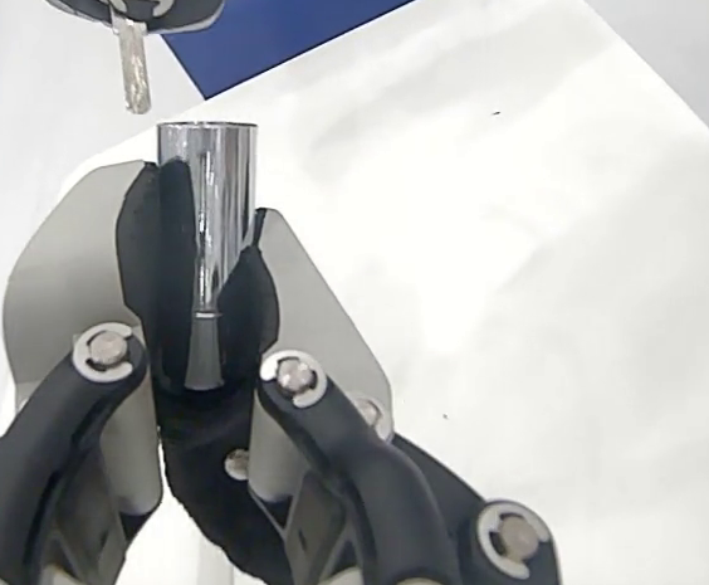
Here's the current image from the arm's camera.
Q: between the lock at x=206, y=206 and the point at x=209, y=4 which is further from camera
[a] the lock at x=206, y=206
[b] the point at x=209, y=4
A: b
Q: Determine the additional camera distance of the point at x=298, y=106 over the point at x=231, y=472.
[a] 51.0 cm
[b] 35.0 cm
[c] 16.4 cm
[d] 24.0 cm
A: a
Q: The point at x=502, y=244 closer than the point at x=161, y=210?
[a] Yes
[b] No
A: b
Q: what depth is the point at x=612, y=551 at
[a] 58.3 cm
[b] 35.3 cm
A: b
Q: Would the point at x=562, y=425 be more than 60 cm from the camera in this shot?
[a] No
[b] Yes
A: a
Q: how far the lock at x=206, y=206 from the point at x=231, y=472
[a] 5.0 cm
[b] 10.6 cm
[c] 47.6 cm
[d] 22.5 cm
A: a
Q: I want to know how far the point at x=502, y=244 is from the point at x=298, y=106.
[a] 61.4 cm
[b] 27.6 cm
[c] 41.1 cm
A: b
